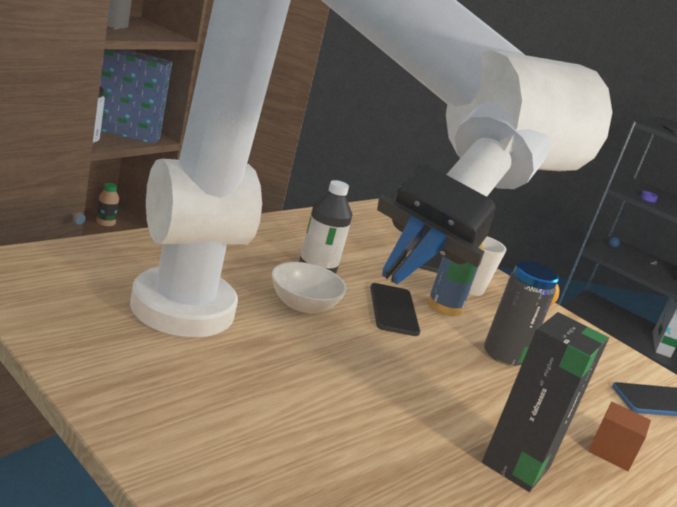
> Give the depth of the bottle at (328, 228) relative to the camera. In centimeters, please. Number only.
127
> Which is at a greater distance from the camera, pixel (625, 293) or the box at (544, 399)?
pixel (625, 293)
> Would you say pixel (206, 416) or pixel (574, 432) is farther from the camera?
pixel (574, 432)
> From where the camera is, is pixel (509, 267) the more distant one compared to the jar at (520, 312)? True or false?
True.
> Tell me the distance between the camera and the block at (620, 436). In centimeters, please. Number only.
101
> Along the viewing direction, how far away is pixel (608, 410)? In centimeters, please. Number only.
103
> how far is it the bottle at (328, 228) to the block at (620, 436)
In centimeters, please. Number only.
53
